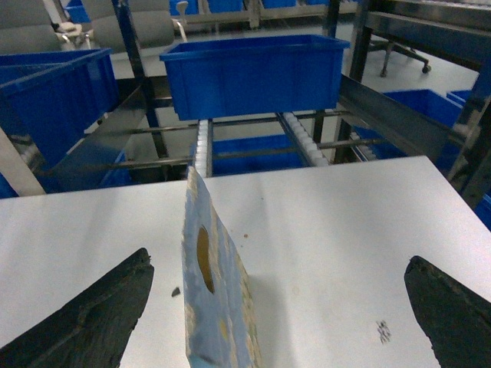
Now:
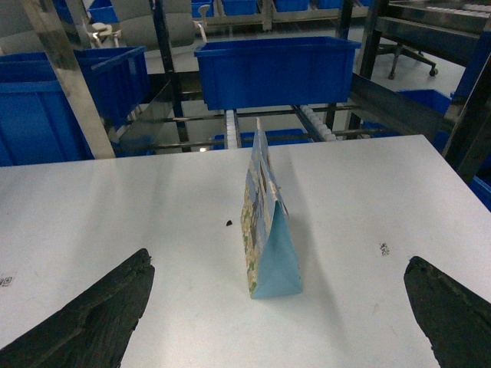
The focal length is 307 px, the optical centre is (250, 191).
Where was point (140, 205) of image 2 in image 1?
[63, 263]
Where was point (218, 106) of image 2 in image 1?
[190, 116]
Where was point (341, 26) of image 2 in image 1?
[328, 22]
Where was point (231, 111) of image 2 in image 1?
[205, 122]
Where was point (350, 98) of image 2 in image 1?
[339, 103]
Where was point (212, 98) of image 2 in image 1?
[183, 107]
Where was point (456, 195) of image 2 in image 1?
[475, 243]
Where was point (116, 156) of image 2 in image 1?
[45, 191]
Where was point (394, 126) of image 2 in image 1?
[390, 136]
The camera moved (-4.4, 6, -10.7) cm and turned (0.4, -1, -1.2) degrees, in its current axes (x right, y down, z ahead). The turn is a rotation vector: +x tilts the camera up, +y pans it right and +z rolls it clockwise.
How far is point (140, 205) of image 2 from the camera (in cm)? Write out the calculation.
Same point in image 1: (63, 263)
Lens distortion: small
Corrected for the turn = (63, 263) rotated by (-0.4, 1, 1.2) degrees = (69, 261)
Parallax in x = 69 − 140 = -71 px
Pixels from centre = 69 − 250 = -181 px
Depth = (focal length × move right − pixels from centre × move ahead) ÷ parallax = (307 × (-4.4) − (-181) × (-10.7)) ÷ (-71) = (-1350.8 − 1936.7) ÷ (-71) = -3287.5 ÷ (-71) = 46.3 cm
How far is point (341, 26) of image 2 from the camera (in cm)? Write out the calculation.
Same point in image 1: (328, 22)
Lens distortion: small
Corrected for the turn = (328, 22) rotated by (-0.4, 1, 1.2) degrees = (337, 26)
Parallax in x = 337 − 341 = -4 px, too small to triangulate
Depth ≈ 108.1 cm
